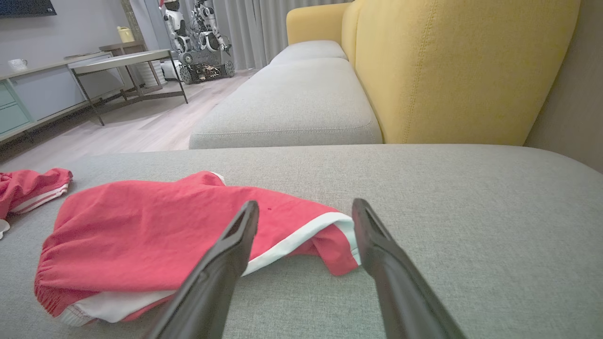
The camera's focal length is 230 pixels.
[request] What is the Euclidean distance between the table near [127, 61] and point [165, 257] in cm?
[reply] About 226.4 centimeters.
[request] Quick one: depth of the table near [127, 61] in cm?
[reply] About 176.3 centimeters.
[request] camera to the garment near [165, 235] distance pls
(Unit: cm)
[reply] About 21.0 centimeters.
[request] How far from the camera would you say point [115, 248] is in cm?
[reply] About 19.4 centimeters.
[request] Which is the far one, point [165, 257] or point [312, 125]?
[reply] Point [312, 125].
[request] Depth estimate for point [176, 52], please. (Unit: cm)
[reply] About 321.1 centimeters.
